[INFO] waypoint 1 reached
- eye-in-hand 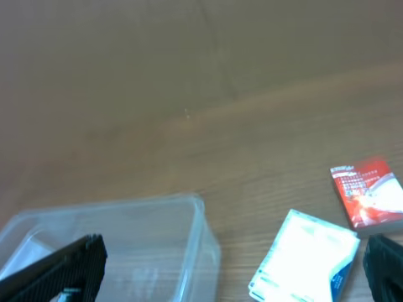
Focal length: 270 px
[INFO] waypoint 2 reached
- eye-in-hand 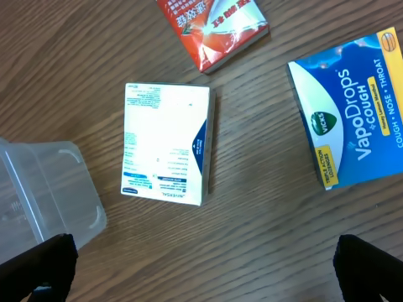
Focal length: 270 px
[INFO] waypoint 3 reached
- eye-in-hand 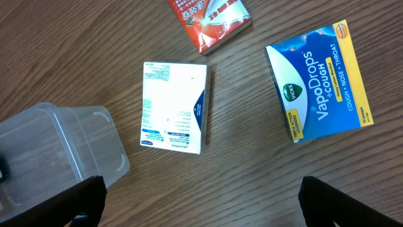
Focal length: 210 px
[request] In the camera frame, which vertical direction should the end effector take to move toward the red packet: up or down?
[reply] Up.
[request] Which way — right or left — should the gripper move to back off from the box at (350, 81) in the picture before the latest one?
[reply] Left.
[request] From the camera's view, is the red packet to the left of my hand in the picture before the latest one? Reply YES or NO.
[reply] NO.
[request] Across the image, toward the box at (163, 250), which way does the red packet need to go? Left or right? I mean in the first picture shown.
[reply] Left.
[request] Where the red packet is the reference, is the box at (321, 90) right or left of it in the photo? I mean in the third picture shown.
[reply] Right.
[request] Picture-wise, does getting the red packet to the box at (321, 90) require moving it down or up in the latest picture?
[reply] Down.
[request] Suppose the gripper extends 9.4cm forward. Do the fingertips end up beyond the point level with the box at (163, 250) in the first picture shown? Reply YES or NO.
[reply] NO.
